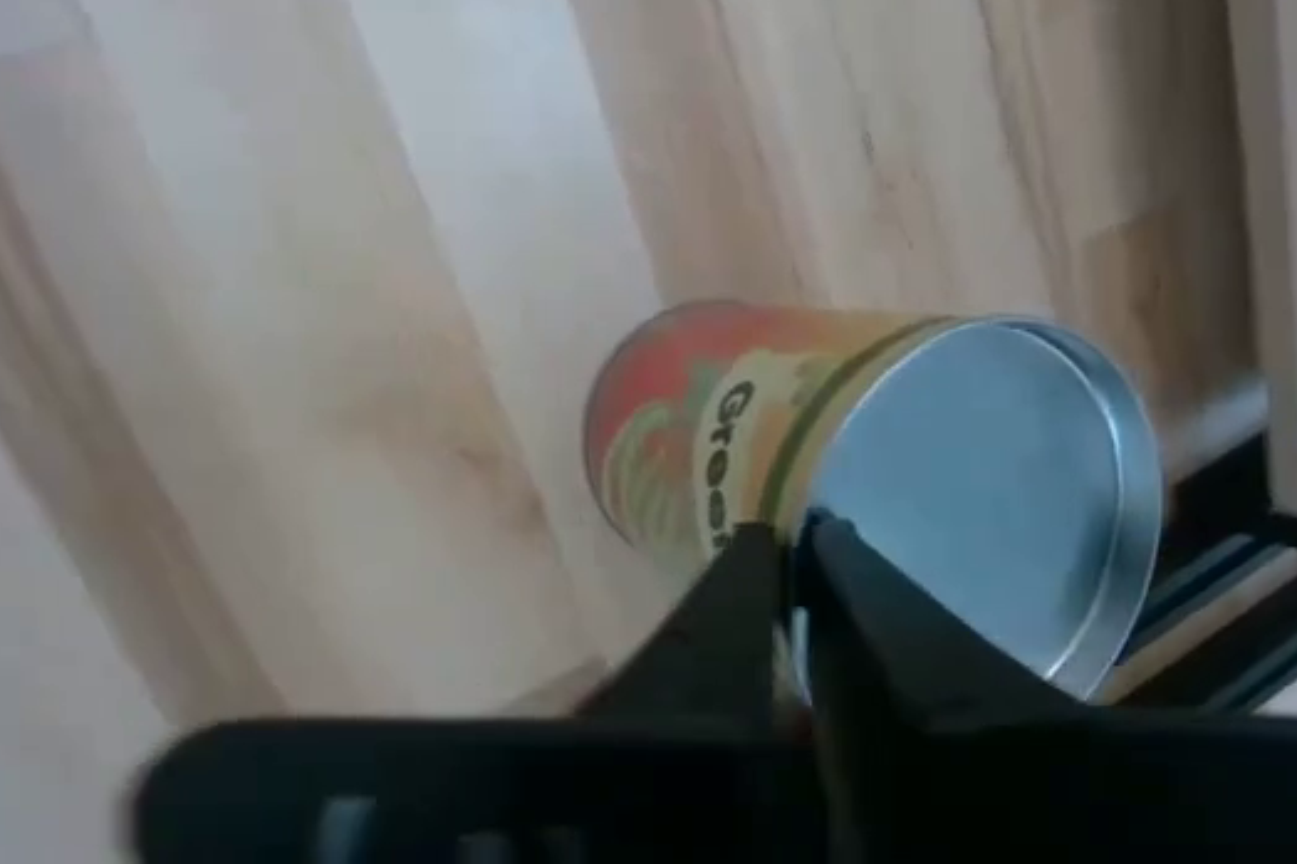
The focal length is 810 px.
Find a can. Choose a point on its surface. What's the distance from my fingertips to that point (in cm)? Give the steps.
Where the fingertips would meet: at (780, 562), depth ≈ 10.9 cm
Can: at (944, 427), depth ≈ 12.5 cm
Forward = object depth - fingertip depth = 12.5 - 10.9 = 1.6 cm
Right of the fingertips ≈ 2.7 cm
Down from the fingertips ≈ -1.8 cm
Straight-line distance = √(forward² + right² + down²) = √(1.6² + 2.7² + (-1.8)²) = 3.6 cm
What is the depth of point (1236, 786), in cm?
3.5
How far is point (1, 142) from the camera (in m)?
0.143
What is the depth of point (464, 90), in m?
0.167
